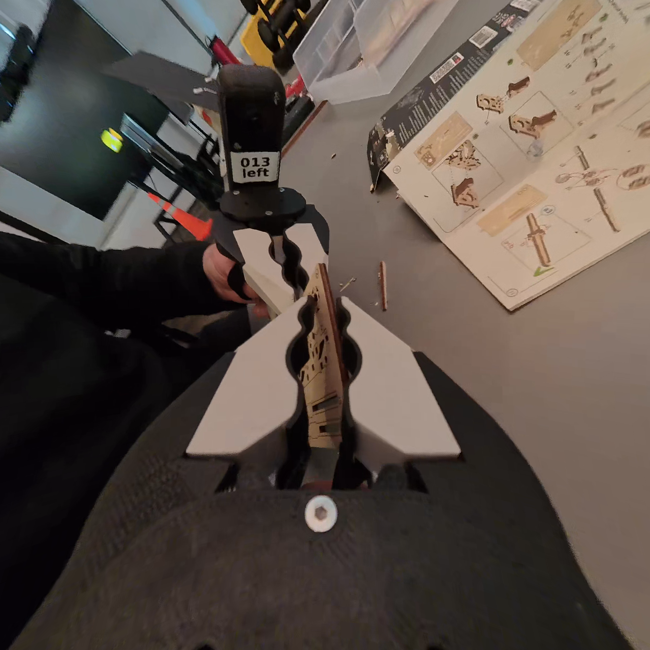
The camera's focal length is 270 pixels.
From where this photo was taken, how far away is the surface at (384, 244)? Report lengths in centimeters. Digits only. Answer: 28.6
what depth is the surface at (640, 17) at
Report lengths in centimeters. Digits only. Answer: 17.2
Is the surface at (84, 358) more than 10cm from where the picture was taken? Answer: Yes.
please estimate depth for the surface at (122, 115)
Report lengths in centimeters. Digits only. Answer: 271.5
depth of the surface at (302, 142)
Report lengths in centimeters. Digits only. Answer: 57.7
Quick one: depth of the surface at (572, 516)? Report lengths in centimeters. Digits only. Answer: 12.7
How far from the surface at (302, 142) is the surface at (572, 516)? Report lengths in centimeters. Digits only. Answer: 67.4
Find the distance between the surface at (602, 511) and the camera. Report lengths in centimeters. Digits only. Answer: 12.2
